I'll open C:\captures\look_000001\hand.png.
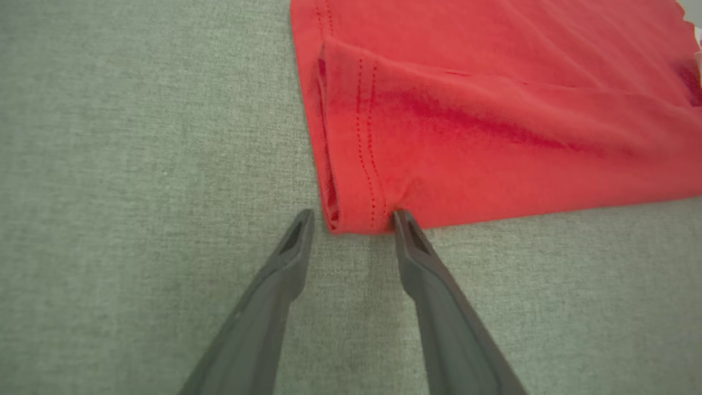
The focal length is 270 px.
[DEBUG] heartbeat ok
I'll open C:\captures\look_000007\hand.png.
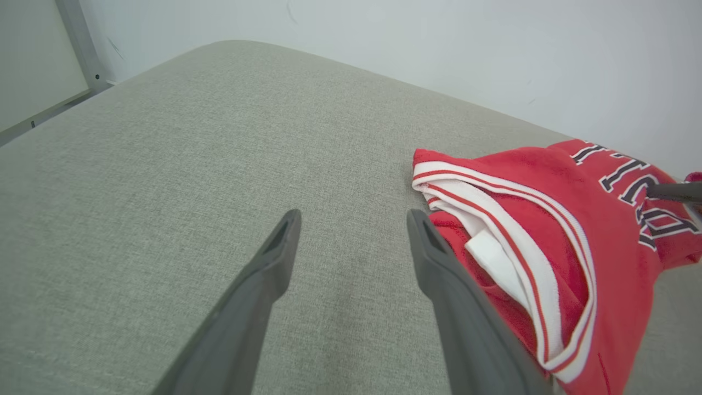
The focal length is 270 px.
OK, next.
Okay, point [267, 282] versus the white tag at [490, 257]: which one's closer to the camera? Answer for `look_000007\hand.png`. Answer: Point [267, 282] sits closer.
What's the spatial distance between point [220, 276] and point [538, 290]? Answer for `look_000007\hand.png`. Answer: roughly 185 mm
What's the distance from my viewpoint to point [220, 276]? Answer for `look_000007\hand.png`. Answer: It's about 154 mm away.
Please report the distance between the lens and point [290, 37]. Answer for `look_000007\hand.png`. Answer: The camera is 587 mm from point [290, 37].
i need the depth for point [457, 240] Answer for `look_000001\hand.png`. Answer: Looks like 106 mm.
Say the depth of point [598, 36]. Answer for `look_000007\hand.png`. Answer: 502 mm.
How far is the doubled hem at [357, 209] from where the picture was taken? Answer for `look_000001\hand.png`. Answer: It's 96 mm away.
